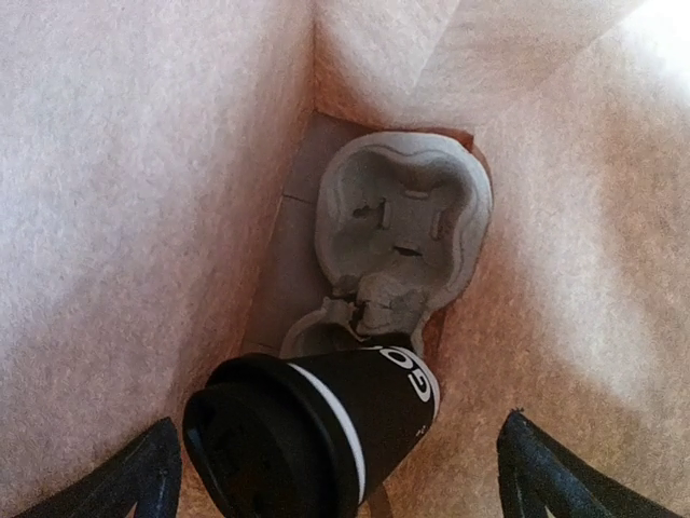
Which sits closer to the camera, the spot at pixel (161, 450) or the spot at pixel (593, 504), in this frame? The spot at pixel (593, 504).
